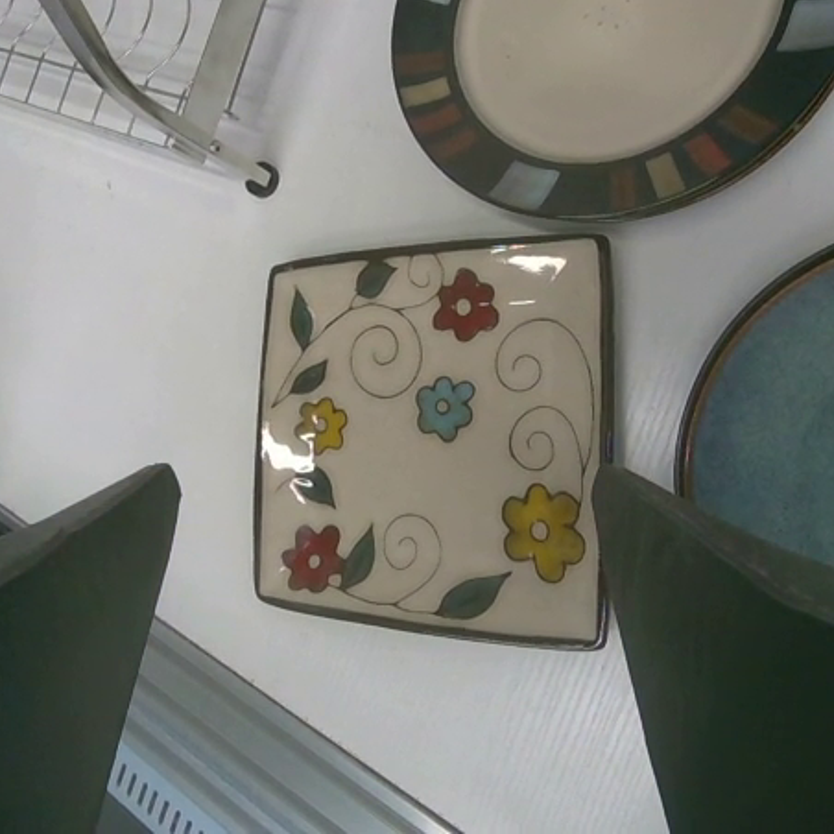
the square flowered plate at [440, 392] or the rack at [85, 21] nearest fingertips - the square flowered plate
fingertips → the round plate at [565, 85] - 29.6 cm
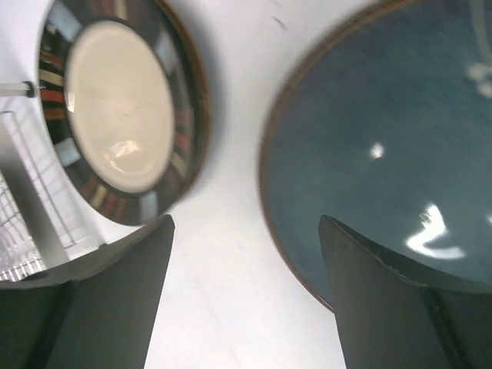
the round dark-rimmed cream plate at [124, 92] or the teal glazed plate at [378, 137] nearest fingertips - the teal glazed plate
